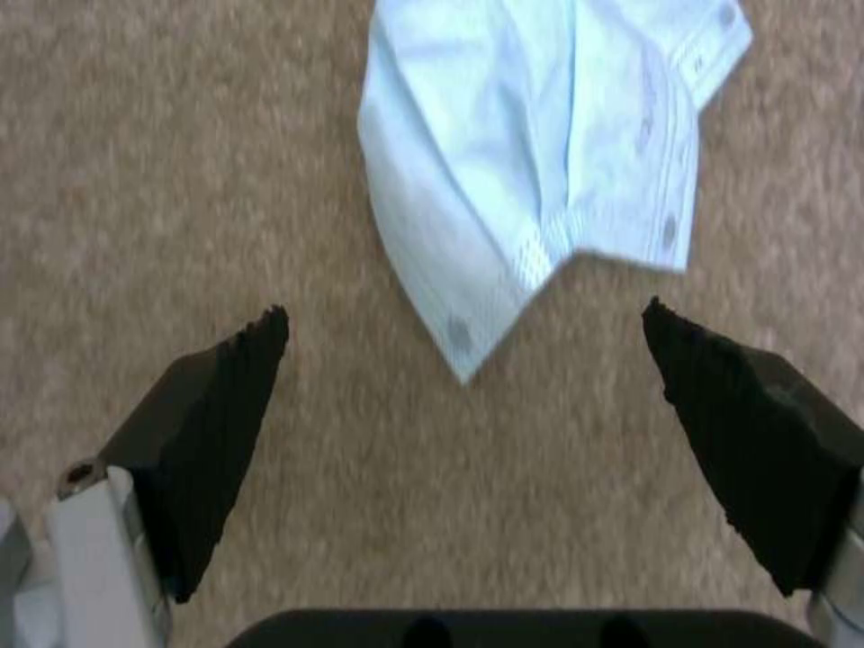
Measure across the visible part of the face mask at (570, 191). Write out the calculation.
True span ≈ 9.4 cm
Edge pixels: (369, 191), (696, 191)
Apparent span = 696 - 369 = 327 px
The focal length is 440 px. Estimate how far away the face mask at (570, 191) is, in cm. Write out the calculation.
Depth = focal length · true span / apparent span = 440 · 9.4 / 327 = 12.6 cm
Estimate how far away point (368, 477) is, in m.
0.125
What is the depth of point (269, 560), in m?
0.124
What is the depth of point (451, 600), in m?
0.120
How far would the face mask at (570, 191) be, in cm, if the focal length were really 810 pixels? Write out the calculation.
Depth = focal length · true span / apparent span = 810 · 9.4 / 327 = 23.3 cm
